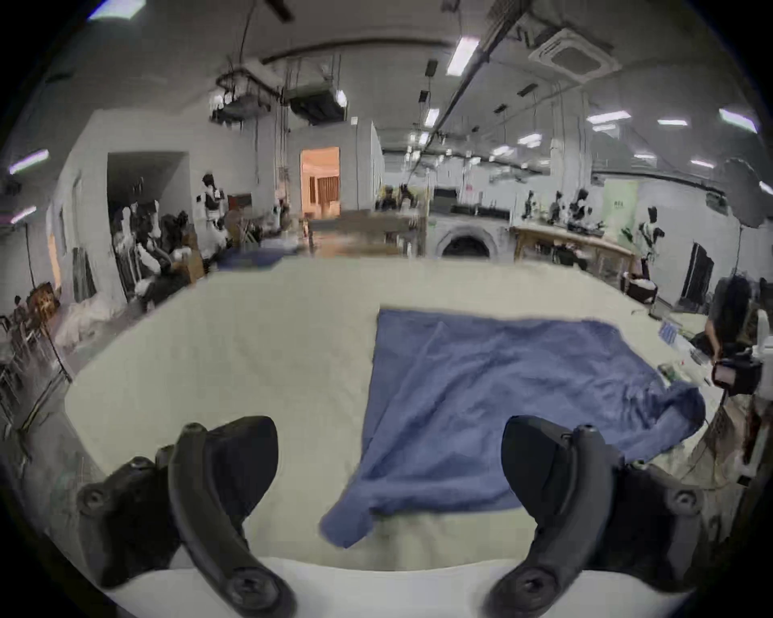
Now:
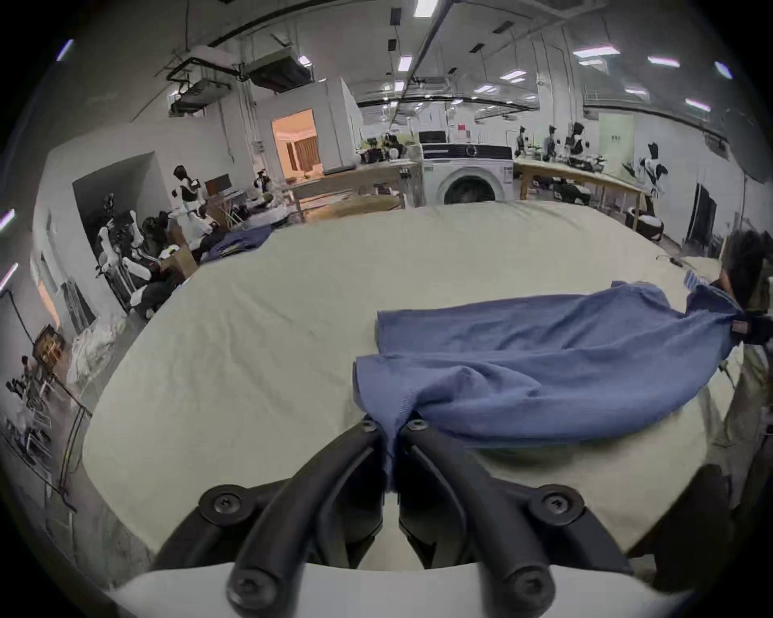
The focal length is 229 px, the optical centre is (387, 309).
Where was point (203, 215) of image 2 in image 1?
[220, 227]
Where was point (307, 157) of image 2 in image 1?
[327, 195]
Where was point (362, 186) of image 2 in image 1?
[371, 231]
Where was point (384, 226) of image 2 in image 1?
[382, 269]
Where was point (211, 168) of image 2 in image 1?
[237, 184]
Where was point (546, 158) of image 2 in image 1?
[550, 223]
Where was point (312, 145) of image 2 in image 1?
[333, 184]
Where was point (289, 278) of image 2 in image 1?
[293, 297]
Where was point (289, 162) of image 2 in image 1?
[309, 196]
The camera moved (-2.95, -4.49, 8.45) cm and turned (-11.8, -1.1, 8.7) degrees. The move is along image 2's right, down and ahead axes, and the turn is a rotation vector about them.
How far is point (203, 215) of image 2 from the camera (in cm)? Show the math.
In image 1: (220, 227)
Lens distortion: too large to triangulate
Estimated depth: about 249.9 cm
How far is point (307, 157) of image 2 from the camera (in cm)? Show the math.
In image 1: (327, 195)
Lens distortion: too large to triangulate
Estimated depth: about 494.6 cm
